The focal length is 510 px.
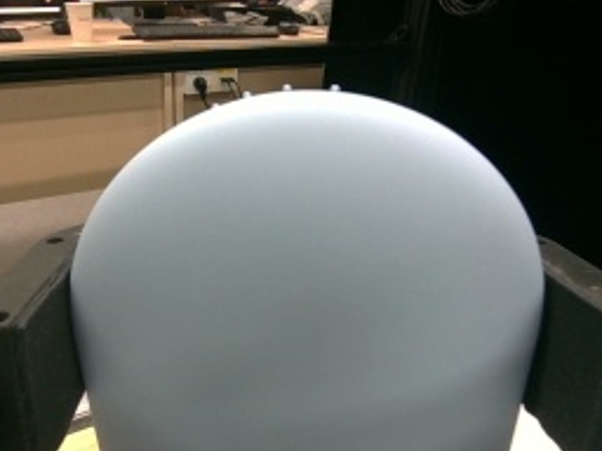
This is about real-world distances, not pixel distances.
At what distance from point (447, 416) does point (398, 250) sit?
26mm

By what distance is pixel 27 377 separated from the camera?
6.7 centimetres

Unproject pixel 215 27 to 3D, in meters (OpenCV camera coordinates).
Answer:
(-0.280, -0.646, 1.629)

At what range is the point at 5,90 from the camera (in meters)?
1.264

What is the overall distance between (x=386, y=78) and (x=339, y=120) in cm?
132.6

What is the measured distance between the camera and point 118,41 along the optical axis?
4.526 ft

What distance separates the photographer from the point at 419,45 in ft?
4.059

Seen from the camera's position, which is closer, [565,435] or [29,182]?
[565,435]

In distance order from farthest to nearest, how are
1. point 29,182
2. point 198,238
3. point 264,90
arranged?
1. point 264,90
2. point 29,182
3. point 198,238

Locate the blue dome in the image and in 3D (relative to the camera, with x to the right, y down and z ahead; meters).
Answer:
(306,287), at (0.001, 0.009, 0.072)

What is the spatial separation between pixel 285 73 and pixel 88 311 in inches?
68.33

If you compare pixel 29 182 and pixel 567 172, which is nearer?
pixel 567 172

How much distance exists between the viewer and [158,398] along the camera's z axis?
0.074m

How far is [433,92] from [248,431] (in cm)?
132.5

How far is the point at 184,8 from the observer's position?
1.798m

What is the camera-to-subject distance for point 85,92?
1.380m

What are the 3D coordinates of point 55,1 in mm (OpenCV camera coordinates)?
(-776, -711, 1525)

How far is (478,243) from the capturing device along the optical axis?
7.7 cm
